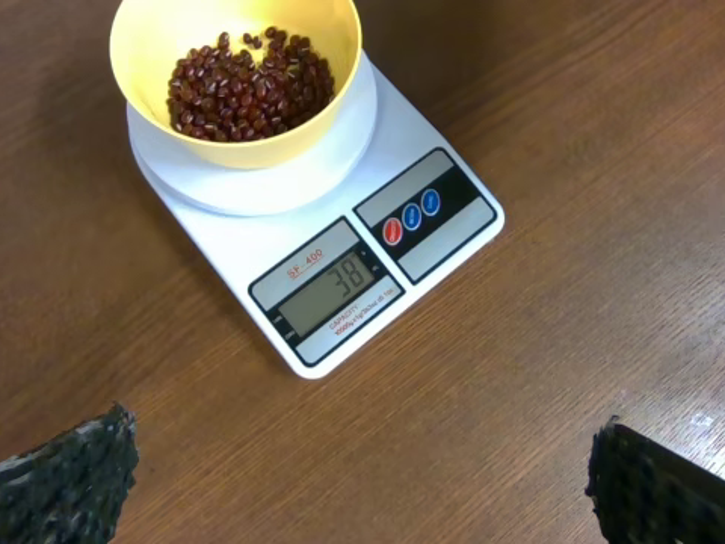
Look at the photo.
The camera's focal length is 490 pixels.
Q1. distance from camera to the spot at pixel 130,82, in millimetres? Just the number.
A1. 235

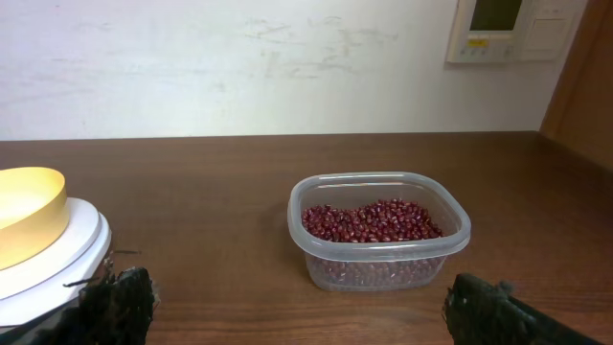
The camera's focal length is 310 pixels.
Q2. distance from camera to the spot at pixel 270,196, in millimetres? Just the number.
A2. 438

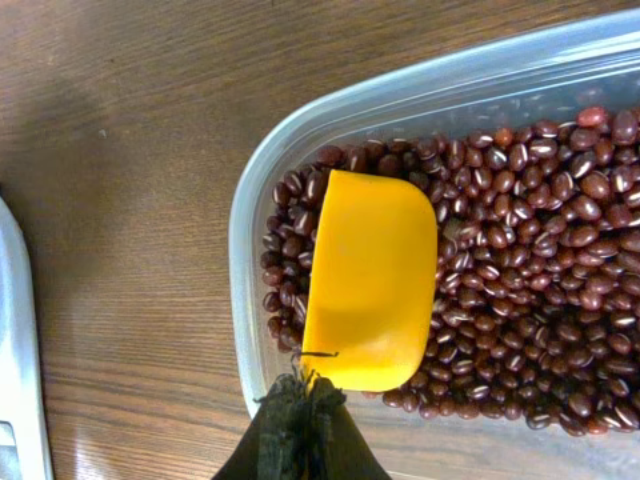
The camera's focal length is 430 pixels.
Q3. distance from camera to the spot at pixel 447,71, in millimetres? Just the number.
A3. 108

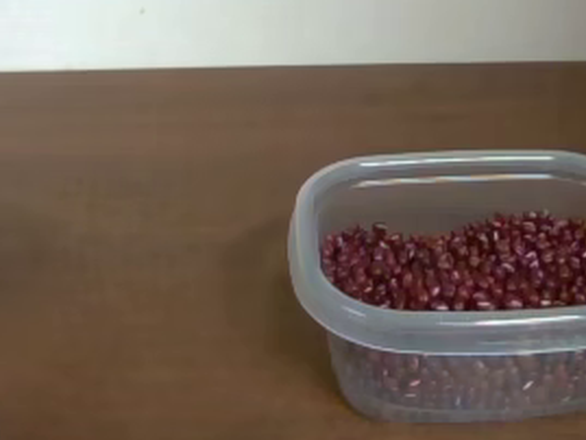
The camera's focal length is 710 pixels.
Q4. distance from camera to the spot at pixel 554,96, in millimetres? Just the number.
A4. 565

